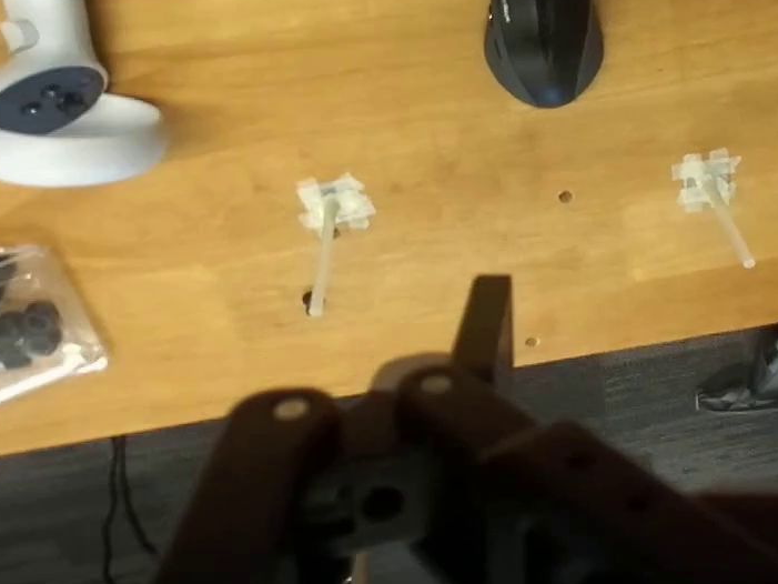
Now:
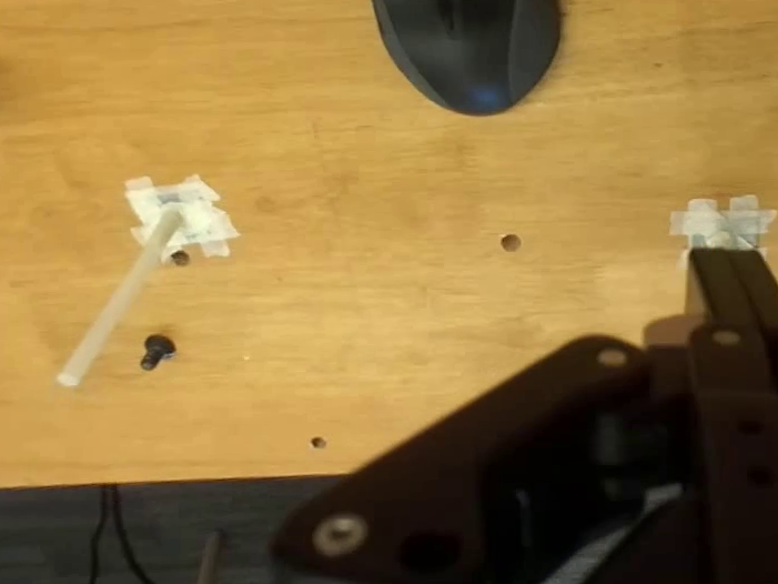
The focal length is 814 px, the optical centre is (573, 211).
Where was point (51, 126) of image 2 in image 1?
[247, 149]
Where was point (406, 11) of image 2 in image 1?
[520, 48]
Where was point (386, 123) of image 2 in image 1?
[481, 125]
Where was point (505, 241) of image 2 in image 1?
[561, 196]
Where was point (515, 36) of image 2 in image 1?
[580, 64]
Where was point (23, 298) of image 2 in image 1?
[214, 274]
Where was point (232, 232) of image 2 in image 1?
[371, 210]
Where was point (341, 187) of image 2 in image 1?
[449, 170]
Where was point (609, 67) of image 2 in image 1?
[629, 74]
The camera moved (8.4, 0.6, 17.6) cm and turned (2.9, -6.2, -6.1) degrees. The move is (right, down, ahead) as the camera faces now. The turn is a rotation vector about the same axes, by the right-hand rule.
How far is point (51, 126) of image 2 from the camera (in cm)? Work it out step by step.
In image 1: (247, 149)
Lens distortion: small
With the camera's turn undone = (247, 149) rotated by (-2.9, 6.2, 6.1) degrees = (352, 163)
Shift in x = 352 - 51 = 301 px
Pixels from centre = 352 - 573 = -221 px
Depth = (focal length · move right - pixels from centre · move ahead) / shift = (814 · 8.4 - (-221) · 17.6) / 301 = (6837.6 - (-3889.6)) / 301 = 10727.2 / 301 = 35.6 cm
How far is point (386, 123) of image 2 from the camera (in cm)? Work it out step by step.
In image 1: (481, 125)
Lens distortion: small
With the camera's turn undone = (481, 125) rotated by (-2.9, 6.2, 6.1) degrees = (577, 162)
Shift in x = 577 - 386 = 191 px
Pixels from centre = 577 - 573 = 4 px
Depth = (focal length · move right - pixels from centre · move ahead) / shift = (814 · 8.4 - 4 · 17.6) / 191 = (6837.6 - 70.4) / 191 = 6767.2 / 191 = 35.4 cm
